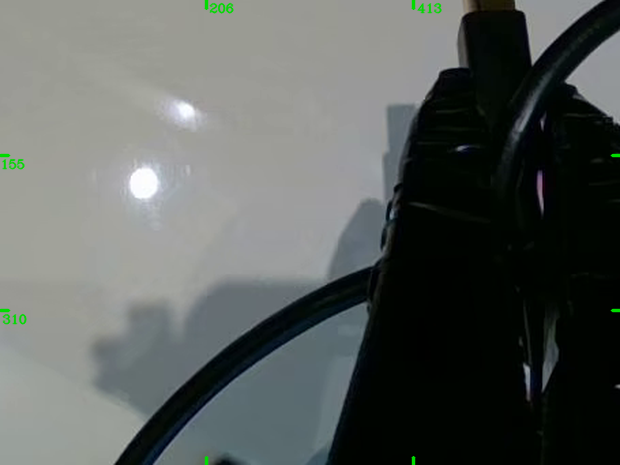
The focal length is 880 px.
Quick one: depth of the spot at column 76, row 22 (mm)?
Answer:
207
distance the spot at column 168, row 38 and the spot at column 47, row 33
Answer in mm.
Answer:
27
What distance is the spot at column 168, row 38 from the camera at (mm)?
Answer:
205
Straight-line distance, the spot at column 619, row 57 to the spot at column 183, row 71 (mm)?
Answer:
103
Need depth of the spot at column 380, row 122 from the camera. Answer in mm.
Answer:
200
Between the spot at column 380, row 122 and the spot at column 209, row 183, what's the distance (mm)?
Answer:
41
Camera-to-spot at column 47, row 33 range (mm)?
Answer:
207
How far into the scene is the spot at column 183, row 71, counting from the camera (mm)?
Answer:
204
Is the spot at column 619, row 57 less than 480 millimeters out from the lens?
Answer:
Yep
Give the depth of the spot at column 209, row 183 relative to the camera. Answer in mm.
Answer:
200
